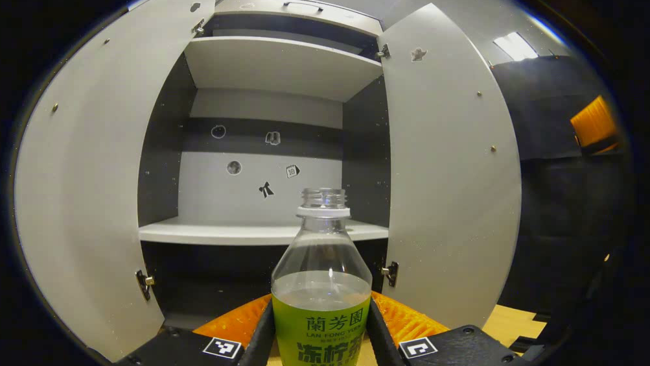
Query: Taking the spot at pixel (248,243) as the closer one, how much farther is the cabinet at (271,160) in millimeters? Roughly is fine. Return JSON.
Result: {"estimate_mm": 296}
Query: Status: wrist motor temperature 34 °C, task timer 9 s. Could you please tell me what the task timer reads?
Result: The task timer reads 9 s.
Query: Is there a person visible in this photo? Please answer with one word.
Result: No
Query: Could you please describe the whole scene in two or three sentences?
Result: A wide, fisheye view looks into a pale cabinet with its two doors standing open, showing shelves and several small stickers on the back panel. In the foreground, a clear plastic bottle with a green label sits between dark gripper parts with orange pieces and black-and-white square markers. The area to the right of the cabinet is mostly dark, with a bright light near the top and an orange object at the side.
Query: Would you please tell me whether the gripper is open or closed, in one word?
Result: Open
